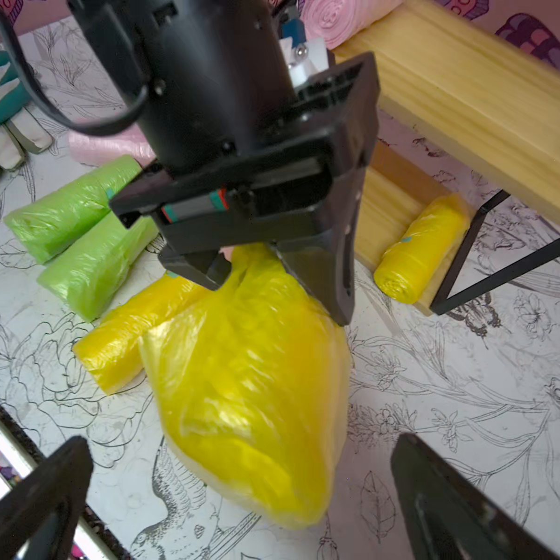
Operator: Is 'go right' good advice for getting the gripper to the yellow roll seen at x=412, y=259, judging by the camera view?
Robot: Yes.
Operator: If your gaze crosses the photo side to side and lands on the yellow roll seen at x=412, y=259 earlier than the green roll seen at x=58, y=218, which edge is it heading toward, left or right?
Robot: Left.
